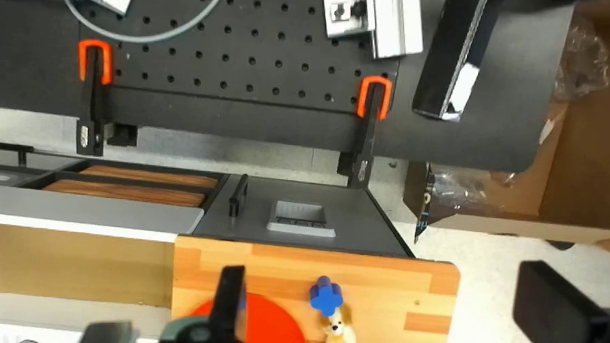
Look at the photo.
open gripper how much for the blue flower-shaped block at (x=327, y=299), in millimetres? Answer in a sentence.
In reality, the blue flower-shaped block at (x=327, y=299) is 45 mm wide.
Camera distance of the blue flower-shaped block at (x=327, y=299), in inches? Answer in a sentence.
The camera is separated from the blue flower-shaped block at (x=327, y=299) by 25.7 in.
